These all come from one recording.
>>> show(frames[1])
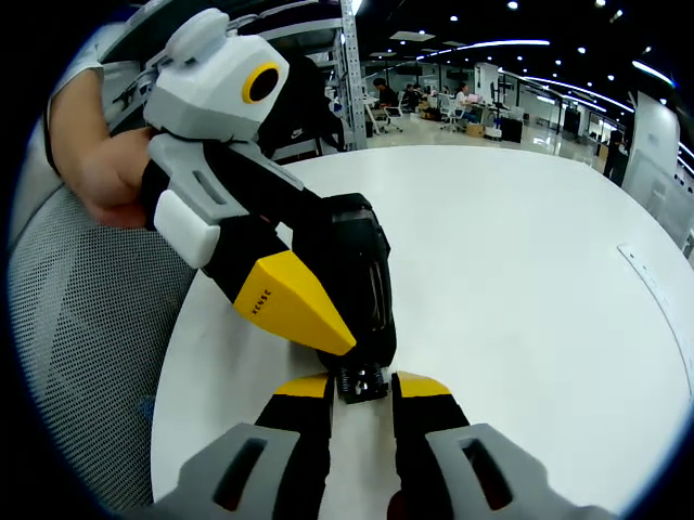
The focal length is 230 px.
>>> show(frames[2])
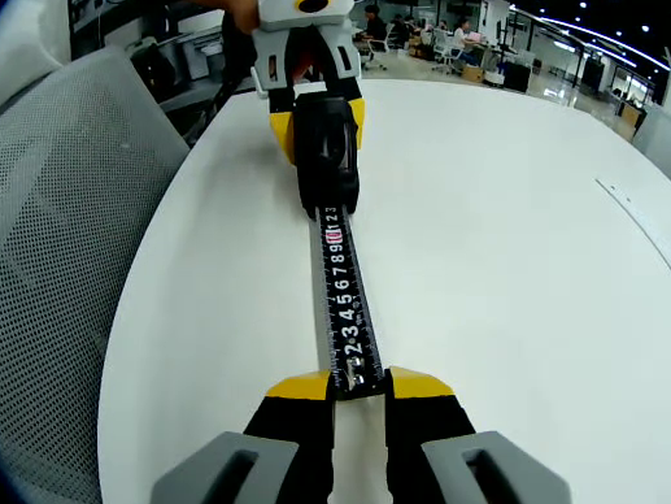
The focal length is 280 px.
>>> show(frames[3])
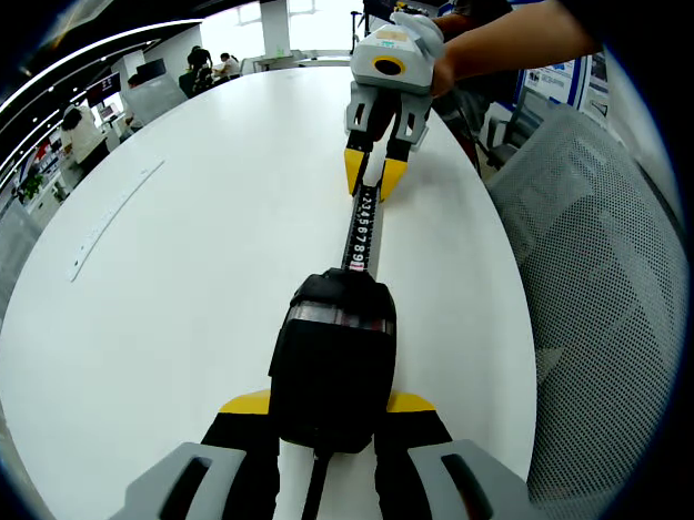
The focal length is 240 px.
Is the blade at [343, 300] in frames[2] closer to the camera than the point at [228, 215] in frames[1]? No.
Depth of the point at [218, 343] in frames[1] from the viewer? About 15.4 cm.
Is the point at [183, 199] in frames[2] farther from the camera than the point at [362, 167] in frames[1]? No.
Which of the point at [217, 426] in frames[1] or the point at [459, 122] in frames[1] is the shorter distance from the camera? The point at [217, 426] in frames[1].
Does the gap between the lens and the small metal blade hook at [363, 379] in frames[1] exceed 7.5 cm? Yes.
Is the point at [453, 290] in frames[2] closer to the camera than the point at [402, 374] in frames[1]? No.
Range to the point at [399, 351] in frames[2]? About 14.3 cm.
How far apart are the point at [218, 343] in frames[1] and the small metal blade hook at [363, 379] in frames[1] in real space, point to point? About 12.2 cm.
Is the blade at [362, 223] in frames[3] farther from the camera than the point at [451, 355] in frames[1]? Yes.
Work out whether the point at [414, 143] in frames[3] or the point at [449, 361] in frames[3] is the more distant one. The point at [414, 143] in frames[3].
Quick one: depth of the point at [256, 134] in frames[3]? About 37.0 cm.
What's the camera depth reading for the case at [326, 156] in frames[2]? About 17.6 cm.
